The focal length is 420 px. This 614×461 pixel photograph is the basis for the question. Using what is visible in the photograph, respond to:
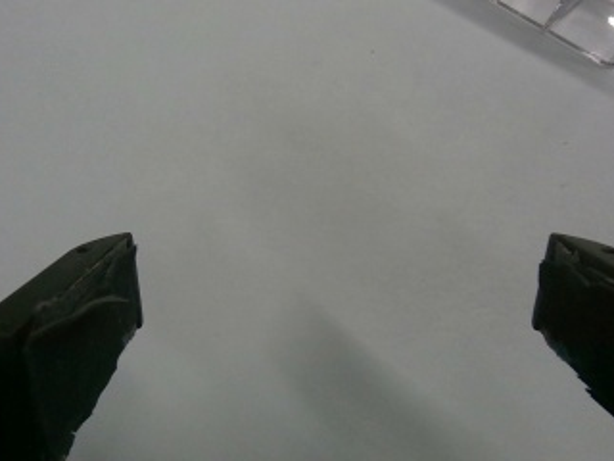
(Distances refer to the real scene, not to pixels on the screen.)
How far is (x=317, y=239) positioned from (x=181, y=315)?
61 mm

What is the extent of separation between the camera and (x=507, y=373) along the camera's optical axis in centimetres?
15.3

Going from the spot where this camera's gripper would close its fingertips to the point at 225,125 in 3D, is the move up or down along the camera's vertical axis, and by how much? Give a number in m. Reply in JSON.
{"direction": "up", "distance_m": 0.056}

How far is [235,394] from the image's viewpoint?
14.2 cm

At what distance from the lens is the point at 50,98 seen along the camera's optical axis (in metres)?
0.196

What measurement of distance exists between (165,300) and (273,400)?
54 mm

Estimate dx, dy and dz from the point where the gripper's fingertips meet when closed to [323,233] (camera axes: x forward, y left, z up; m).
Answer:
(0.061, -0.001, 0.005)

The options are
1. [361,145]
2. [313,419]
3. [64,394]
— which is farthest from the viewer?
[361,145]

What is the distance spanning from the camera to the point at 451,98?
0.214 metres

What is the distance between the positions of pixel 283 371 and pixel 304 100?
129 mm

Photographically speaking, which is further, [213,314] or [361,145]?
[361,145]

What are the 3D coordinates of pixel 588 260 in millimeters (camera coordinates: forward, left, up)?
(79, -53, -6)

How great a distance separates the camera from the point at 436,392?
0.148m

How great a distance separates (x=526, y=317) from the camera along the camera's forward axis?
16.3 cm

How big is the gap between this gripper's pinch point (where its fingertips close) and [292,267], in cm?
5.5

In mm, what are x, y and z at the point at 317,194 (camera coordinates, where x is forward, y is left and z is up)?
(182, -4, 15)

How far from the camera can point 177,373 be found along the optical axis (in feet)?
0.472

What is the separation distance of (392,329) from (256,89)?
13.2 cm

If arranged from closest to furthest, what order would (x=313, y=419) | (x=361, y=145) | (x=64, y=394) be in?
1. (x=64, y=394)
2. (x=313, y=419)
3. (x=361, y=145)

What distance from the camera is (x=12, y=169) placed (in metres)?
0.177

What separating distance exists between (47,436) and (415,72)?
0.220 metres

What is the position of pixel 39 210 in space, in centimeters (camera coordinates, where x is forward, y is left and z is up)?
(16.9, 11.1, 0.8)

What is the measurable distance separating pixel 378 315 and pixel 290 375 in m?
0.040

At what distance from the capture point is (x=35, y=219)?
0.546 ft

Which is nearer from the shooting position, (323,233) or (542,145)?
(323,233)

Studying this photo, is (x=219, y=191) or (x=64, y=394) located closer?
(x=64, y=394)

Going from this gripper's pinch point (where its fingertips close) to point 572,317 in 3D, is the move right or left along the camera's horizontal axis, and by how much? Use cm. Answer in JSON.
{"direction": "right", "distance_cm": 4.5}
